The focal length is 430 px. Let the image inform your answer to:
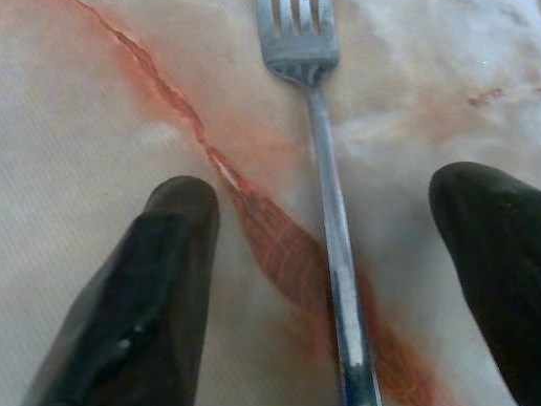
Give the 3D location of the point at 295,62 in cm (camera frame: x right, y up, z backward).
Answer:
(0.7, 4.2, -12.4)

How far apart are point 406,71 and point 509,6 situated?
48 millimetres

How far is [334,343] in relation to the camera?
94 millimetres

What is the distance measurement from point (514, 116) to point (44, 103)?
135mm

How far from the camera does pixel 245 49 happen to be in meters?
0.126

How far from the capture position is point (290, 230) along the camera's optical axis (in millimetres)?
106

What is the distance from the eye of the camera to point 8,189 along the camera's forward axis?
108 millimetres

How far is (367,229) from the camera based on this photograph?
10.6 centimetres

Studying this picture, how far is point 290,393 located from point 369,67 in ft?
0.303

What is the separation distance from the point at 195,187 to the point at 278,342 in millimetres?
40

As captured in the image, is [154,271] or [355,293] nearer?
[154,271]

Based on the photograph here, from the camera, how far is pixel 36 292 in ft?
0.324

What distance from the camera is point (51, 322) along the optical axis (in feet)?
0.314

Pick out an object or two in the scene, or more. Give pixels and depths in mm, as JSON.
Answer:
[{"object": "fork", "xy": [325, 176], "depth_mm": 111}]

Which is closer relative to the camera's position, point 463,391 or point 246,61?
point 463,391

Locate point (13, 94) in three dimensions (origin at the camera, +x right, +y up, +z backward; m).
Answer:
(-0.072, 0.030, -0.120)

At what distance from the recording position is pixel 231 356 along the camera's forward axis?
9.5cm

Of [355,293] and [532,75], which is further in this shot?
[532,75]
